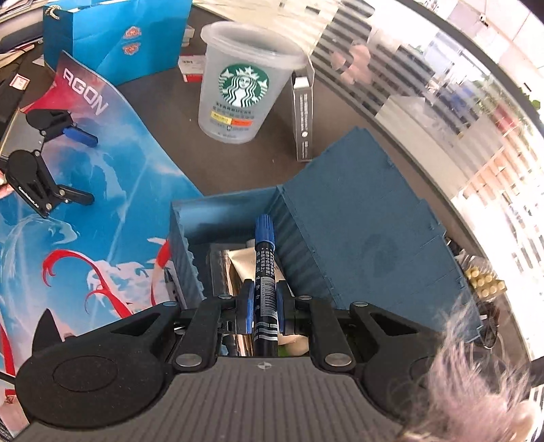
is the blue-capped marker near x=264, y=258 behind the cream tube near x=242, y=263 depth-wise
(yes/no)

No.

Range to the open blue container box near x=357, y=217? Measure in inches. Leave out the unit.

8

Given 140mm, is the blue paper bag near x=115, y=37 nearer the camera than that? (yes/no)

No.

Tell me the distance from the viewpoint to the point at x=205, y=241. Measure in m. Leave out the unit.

0.29

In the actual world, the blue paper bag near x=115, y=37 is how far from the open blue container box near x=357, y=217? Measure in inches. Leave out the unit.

19

